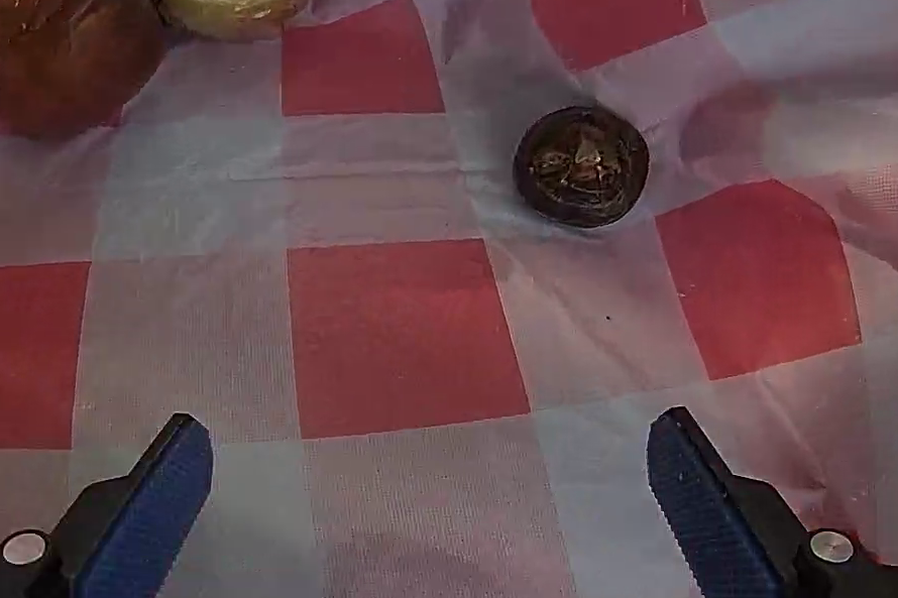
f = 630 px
Prompt: When shrinking the frame from the left edge only, which survives the crop longest, the brown fruit at (64, 37) or the dark round fruit at (580, 165)?
A: the brown fruit
B: the dark round fruit
Response: B

Prompt: Panning a tight window horizontally from the dark round fruit at (580, 165) toward the brown fruit at (64, 37): is that a pan to the right or left?
A: left
B: right
Response: A

